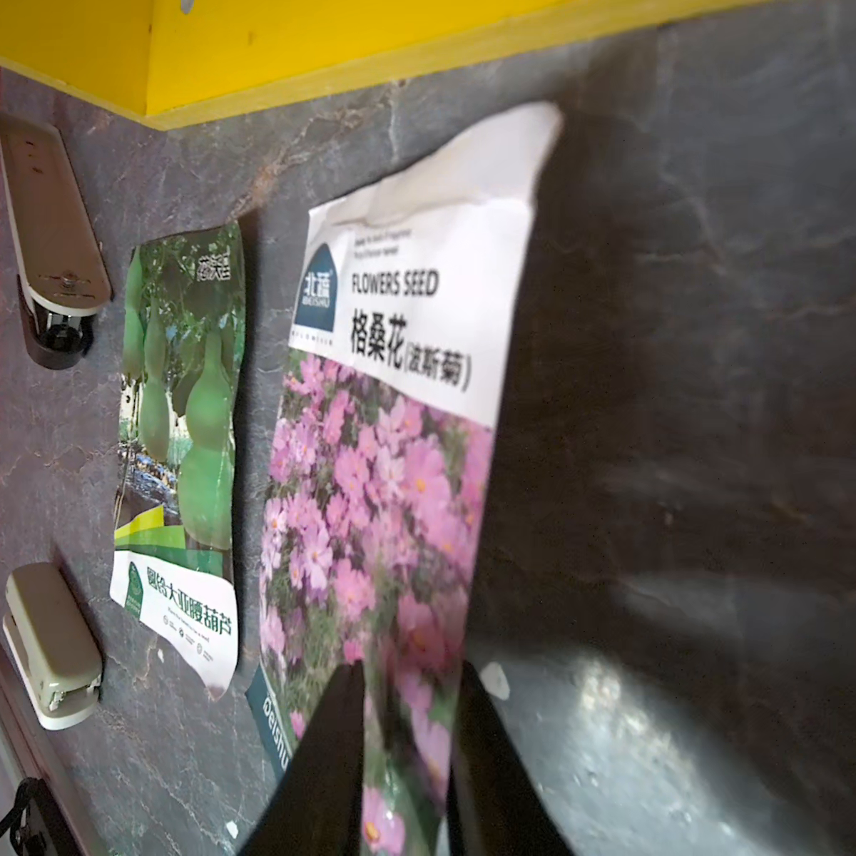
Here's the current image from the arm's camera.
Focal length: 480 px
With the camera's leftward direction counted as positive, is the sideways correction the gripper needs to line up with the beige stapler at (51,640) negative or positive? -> Positive.
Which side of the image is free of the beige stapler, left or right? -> Right.
